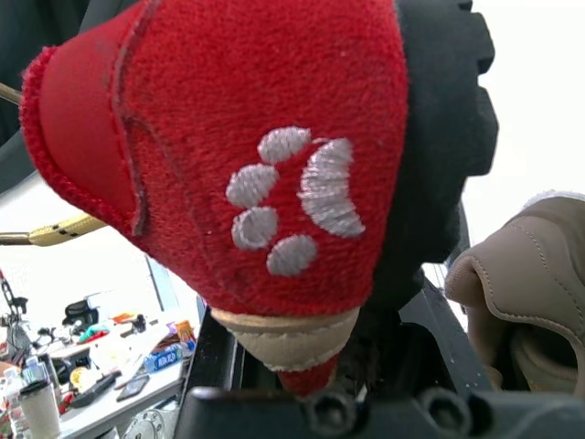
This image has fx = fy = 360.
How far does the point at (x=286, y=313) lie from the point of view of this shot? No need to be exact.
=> 0.05 meters
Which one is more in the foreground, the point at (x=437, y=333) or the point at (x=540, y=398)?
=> The point at (x=540, y=398)
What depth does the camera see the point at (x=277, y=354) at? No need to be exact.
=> 0.05 meters
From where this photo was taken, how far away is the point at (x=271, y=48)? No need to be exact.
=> 0.05 meters
